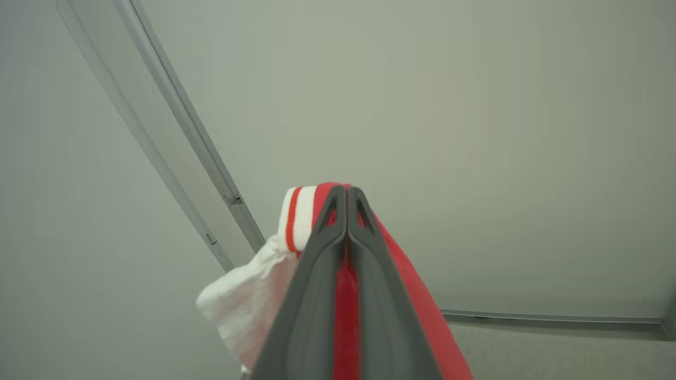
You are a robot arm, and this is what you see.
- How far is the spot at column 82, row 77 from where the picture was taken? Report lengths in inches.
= 13.6
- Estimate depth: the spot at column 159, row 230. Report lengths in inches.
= 19.9
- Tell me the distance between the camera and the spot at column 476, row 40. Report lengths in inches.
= 11.6
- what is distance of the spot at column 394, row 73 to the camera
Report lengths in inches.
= 12.6
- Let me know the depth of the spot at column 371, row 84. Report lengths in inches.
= 13.0
